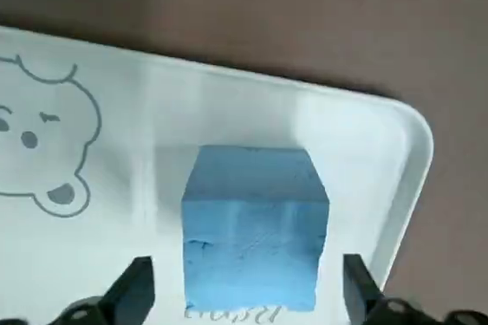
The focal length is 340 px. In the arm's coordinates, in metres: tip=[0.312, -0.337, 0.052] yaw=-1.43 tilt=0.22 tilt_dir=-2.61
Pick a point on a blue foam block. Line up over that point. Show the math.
Blue foam block: pixel (254, 224)
Going straight down, the gripper lands at: (251, 251)
Gap right in the picture ≈ 0.002 m
Gap up in the picture ≈ 0.015 m
Picture right, in the arm's axes = (cos(yaw), sin(yaw)) = (cos(-1.43), sin(-1.43)) = (0.140, -0.990)
Picture up, in the arm's axes = (-sin(yaw), cos(yaw)) = (0.990, 0.140)
Move = gap right · picture right + gap up · picture up = 0.002 · (0.140, -0.990) + 0.015 · (0.990, 0.140) = (0.015, 0.000) m
New position = tip + move = (0.312, -0.337) + (0.015, 0.000) = (0.327, -0.337) m
Length of the move = √(0.015² + 0.000²) = 0.015 m
Lined up already (within 0.02 m)? 0.015 < 0.02, so yes
